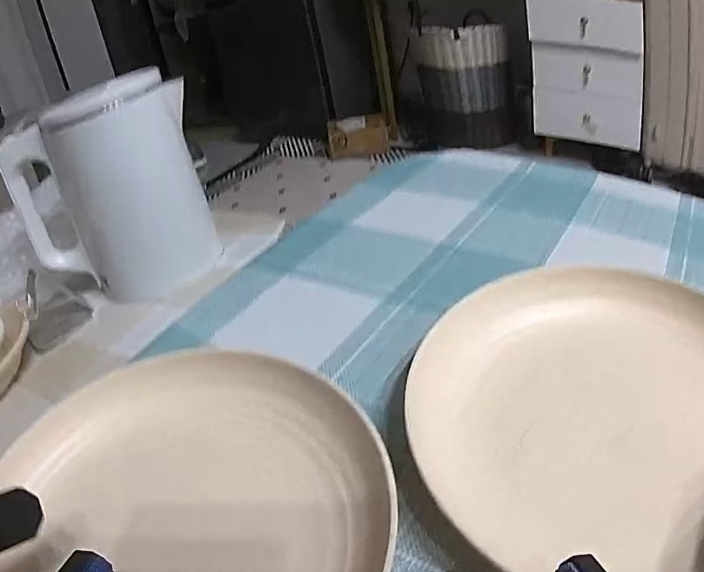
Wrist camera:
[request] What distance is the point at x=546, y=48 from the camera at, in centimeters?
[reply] approx. 160.3cm
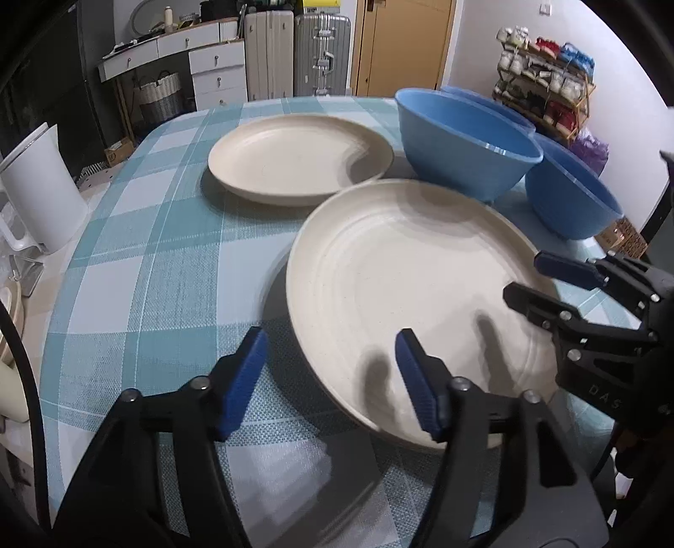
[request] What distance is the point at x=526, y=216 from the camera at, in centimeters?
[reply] approx. 28.7cm
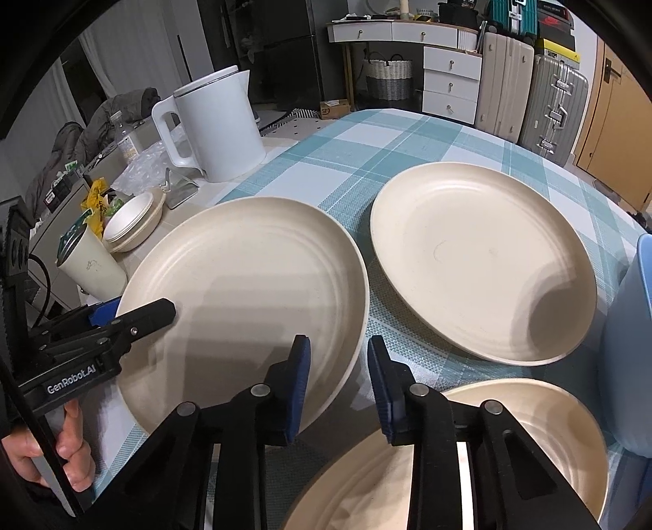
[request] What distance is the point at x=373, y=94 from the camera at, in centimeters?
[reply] approx. 151.4cm
